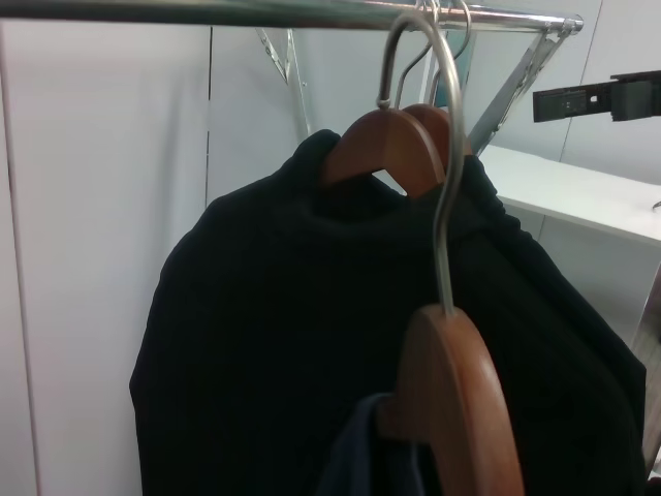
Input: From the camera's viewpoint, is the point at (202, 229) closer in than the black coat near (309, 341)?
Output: No
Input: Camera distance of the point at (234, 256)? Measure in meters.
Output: 0.551
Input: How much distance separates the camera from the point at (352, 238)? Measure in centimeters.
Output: 45.2
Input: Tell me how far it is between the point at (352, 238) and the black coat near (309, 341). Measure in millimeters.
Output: 106
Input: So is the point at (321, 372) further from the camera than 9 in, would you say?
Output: Yes
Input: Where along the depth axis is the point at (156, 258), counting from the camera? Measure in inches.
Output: 46.4
